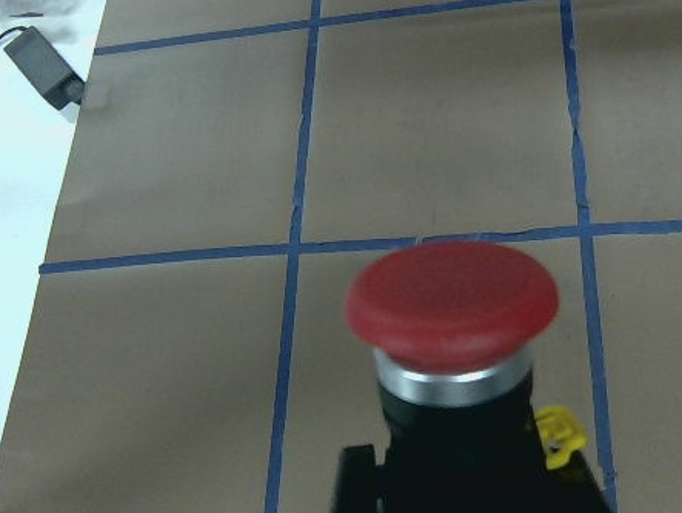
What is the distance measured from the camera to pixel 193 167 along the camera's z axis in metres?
0.673

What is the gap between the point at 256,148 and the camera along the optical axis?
2.169 ft

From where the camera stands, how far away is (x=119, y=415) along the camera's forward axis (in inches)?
23.55

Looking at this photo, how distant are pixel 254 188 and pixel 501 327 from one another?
53.7 cm

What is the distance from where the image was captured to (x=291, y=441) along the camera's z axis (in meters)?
0.549

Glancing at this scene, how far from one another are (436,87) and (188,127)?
0.784ft

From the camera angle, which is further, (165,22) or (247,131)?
(165,22)

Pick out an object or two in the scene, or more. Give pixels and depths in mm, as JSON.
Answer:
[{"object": "button", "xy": [451, 310], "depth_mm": 127}]

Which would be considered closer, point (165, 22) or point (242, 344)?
point (242, 344)

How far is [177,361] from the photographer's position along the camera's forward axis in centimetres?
60.2

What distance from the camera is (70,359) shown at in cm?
63.2

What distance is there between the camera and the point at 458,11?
25.87 inches

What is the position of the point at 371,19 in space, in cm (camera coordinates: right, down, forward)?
(3.0, -22.8, 68.2)

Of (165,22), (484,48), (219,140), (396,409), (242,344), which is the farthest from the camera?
(165,22)

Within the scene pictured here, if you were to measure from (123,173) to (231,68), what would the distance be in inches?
5.66

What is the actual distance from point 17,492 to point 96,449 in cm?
7.1

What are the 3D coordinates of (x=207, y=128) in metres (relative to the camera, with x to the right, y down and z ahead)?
(-0.126, -0.121, 0.686)

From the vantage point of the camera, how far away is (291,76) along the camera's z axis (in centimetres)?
68.2
